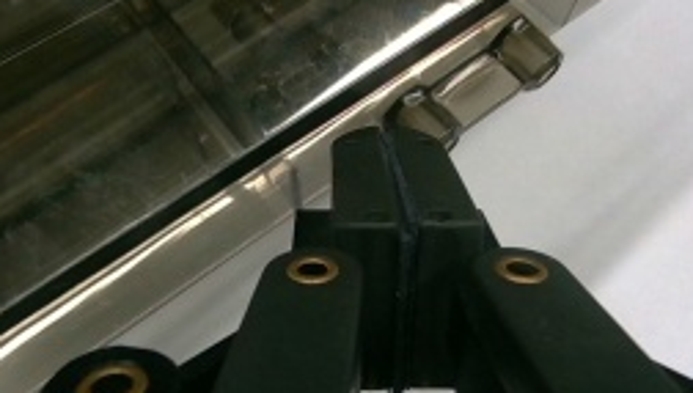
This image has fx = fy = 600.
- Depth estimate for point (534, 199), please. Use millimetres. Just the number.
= 191
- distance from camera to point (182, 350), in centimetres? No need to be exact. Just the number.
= 17
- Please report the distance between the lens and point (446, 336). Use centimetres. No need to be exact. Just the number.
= 9
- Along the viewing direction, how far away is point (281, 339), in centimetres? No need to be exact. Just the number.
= 7
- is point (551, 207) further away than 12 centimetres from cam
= Yes.
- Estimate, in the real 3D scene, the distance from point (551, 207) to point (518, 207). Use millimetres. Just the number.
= 11
